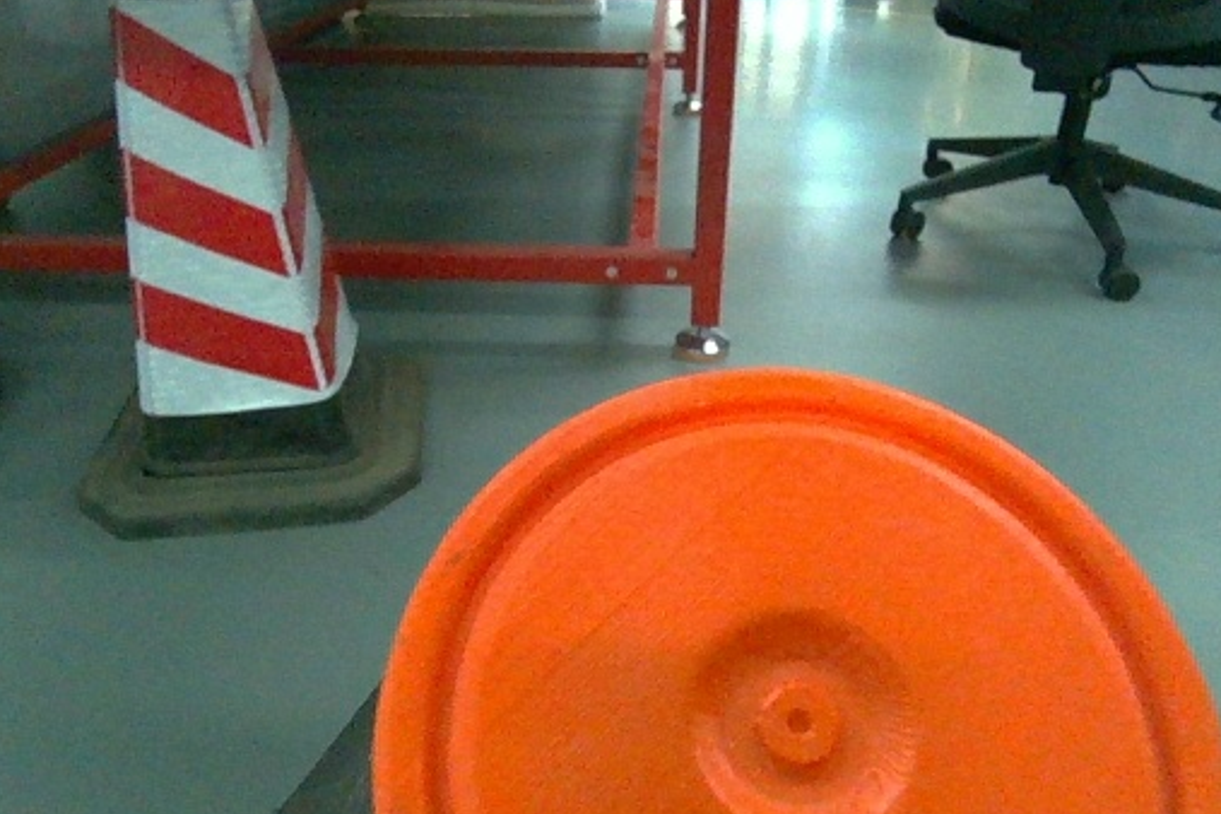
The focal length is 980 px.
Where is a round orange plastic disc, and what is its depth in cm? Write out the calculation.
Location: (779, 677)
Endpoints: (388, 669), (1195, 669)
Span in the image = 1195 - 388 = 807 px
Actual span ≈ 5.3 cm
Depth = focal length × actual span / span in the image = 980 × 5.3 / 807 = 6.4 cm
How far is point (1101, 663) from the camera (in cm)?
6.4
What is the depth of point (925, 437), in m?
0.066
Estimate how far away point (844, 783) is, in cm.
6.4
